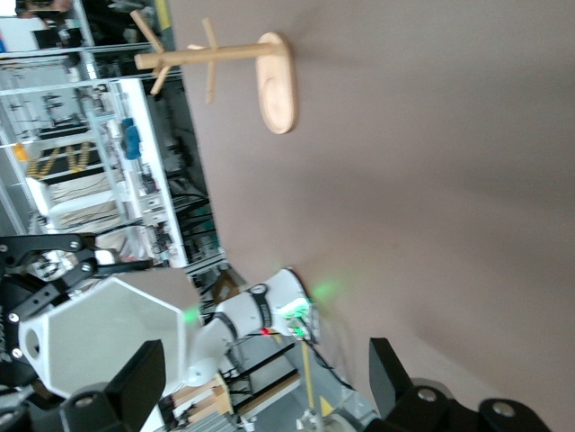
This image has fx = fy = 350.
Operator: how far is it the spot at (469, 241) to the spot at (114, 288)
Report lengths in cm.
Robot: 46.0
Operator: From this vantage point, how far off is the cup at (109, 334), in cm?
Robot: 26.4
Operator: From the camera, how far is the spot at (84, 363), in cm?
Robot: 25.3
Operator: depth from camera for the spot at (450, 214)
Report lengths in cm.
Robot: 51.7
